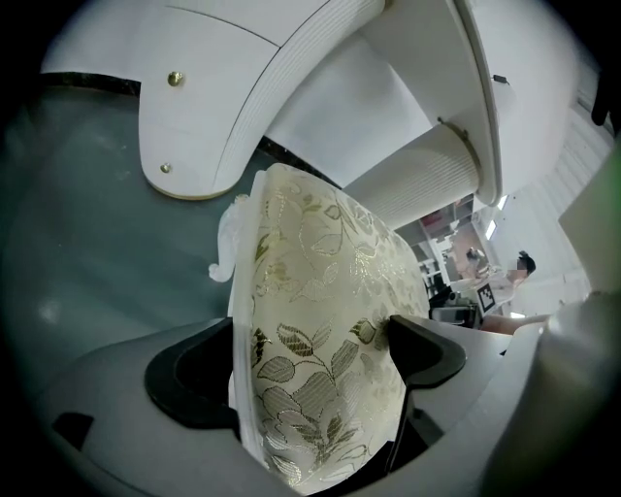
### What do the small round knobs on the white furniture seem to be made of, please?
They seem to be made of a shiny, brass-coloured metal.

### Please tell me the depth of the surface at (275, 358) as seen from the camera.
approx. 66 mm

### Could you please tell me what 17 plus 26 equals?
43

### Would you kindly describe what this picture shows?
A gripper with dark jaws is around a cream-coloured item with a leaf and flower pattern, near white furniture with fluted curved parts above a grey-green floor.

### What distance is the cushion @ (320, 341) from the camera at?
approx. 80 mm

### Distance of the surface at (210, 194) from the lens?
approx. 386 mm

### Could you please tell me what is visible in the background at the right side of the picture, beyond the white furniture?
A person

